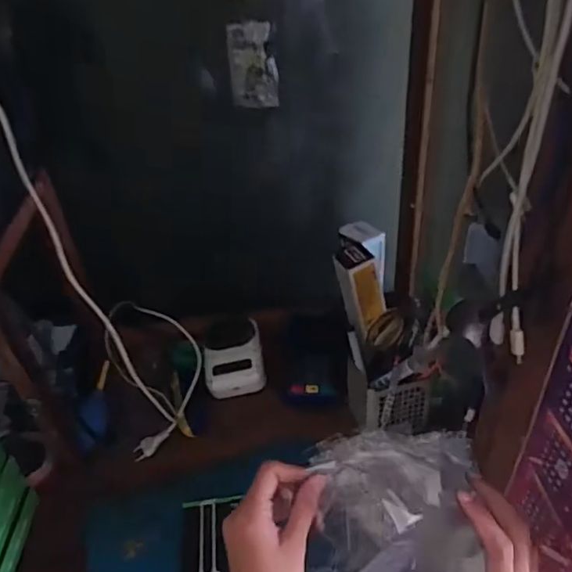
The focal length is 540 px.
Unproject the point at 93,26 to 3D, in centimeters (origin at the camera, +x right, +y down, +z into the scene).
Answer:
(-28.4, -37.3, 87.4)

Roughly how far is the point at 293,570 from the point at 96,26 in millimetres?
830

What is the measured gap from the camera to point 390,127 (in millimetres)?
738

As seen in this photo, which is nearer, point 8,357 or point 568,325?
point 568,325

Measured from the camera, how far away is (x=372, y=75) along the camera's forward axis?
717 mm

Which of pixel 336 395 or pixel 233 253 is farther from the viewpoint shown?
pixel 233 253

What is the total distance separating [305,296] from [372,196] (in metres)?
0.318

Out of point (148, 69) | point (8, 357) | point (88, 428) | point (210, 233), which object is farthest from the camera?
point (210, 233)

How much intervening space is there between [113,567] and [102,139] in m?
0.656

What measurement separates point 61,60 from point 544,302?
768mm

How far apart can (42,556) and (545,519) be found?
1.709ft

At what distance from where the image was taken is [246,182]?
41.73 inches

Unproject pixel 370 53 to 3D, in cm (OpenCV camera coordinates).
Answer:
(10.1, -27.0, 70.4)

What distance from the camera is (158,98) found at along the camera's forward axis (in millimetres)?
962

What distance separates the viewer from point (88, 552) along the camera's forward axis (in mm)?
570

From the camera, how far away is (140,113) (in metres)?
0.953

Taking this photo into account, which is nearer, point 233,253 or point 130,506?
point 130,506

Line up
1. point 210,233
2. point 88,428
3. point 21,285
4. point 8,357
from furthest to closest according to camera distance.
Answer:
point 210,233, point 21,285, point 88,428, point 8,357

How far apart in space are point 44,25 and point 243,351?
0.532m

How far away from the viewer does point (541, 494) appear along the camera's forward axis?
0.428 m

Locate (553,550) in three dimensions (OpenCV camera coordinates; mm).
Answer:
(218, 215, 410)

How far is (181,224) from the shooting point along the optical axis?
101.6cm

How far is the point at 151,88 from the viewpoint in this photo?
0.952 m
